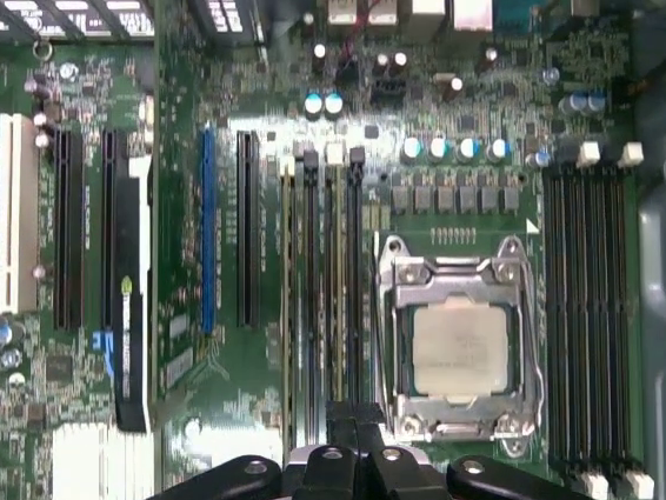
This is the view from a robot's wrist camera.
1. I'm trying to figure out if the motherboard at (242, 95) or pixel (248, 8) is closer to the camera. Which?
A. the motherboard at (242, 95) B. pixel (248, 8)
B
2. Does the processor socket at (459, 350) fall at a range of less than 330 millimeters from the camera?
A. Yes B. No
A
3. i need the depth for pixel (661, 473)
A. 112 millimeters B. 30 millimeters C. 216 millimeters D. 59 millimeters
C
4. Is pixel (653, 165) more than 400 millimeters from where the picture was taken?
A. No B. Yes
A
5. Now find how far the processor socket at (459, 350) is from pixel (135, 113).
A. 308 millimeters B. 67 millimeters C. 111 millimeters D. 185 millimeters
D
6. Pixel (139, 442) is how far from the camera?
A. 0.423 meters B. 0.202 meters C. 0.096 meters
B
